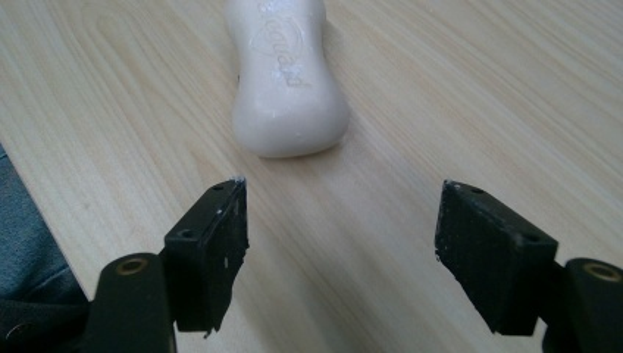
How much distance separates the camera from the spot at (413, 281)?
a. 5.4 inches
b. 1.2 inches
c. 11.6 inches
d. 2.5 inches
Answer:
a.
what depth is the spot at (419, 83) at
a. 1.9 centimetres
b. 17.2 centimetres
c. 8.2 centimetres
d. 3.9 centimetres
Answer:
b.
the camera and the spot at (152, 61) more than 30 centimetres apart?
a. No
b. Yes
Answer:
a.
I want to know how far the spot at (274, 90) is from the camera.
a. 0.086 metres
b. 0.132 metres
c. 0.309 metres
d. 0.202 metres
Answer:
b.
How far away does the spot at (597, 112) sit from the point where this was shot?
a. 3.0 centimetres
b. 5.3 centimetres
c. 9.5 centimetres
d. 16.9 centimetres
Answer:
d.
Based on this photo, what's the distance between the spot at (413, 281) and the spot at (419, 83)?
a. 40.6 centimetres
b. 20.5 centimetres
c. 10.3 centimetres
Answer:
c.
